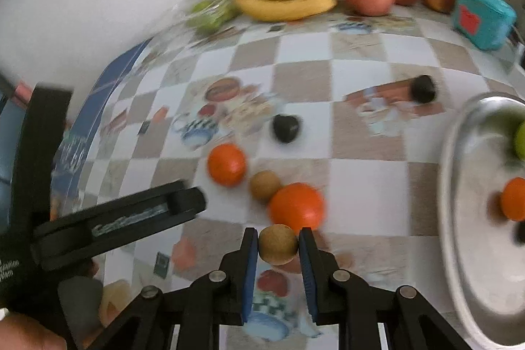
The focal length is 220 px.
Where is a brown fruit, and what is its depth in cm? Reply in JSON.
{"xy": [277, 244], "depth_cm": 11.4}
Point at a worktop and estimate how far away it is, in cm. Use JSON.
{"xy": [367, 182], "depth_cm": 16.7}
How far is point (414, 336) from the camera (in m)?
0.044
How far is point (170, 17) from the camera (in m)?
0.357
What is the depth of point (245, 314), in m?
0.068
